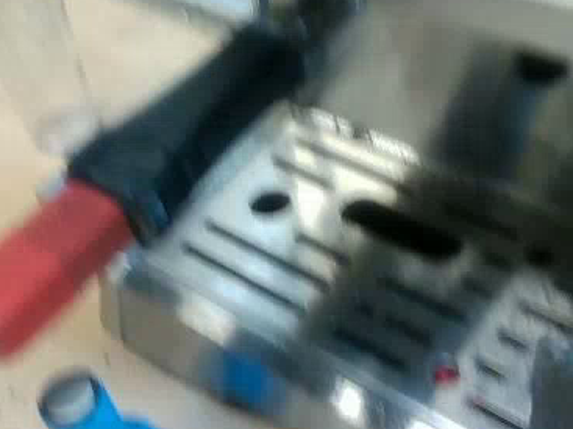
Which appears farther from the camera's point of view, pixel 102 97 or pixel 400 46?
pixel 102 97

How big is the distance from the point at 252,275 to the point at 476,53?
0.126 meters

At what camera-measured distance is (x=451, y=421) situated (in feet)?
1.103

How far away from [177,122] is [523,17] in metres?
0.094

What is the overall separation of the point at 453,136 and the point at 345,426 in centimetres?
13.9

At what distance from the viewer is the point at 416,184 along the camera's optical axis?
0.424 metres

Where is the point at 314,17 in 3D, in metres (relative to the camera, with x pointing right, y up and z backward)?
(0.008, 0.059, -0.287)

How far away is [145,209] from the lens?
9.49 inches

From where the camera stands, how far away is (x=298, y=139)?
0.456 metres

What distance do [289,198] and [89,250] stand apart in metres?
0.199

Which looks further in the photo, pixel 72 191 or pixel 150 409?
pixel 150 409

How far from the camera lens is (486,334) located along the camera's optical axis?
14.21 inches

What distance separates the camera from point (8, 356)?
22.5 cm

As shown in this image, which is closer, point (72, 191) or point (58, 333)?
point (72, 191)

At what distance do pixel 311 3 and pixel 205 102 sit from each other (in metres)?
0.052

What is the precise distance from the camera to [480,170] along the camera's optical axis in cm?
41.9

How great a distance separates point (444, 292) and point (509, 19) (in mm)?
183

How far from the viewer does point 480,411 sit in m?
0.338

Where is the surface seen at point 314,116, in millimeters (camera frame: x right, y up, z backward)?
(13, 48, -463)

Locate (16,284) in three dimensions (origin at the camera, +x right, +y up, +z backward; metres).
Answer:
(-0.065, -0.017, -0.226)

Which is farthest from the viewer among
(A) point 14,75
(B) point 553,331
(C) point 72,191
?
(A) point 14,75

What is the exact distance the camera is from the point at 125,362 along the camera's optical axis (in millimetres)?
437

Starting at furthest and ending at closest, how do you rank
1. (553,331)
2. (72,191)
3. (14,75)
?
(14,75)
(553,331)
(72,191)
